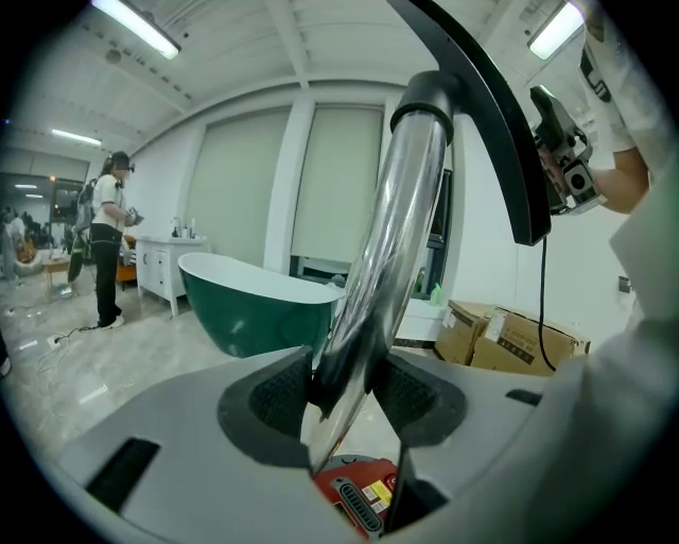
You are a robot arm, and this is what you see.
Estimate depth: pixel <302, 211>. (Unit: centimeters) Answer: approximately 158 cm
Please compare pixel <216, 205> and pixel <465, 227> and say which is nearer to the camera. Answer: pixel <465, 227>
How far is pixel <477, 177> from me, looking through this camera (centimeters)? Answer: approximately 118 cm
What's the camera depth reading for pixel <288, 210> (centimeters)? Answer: approximately 145 cm
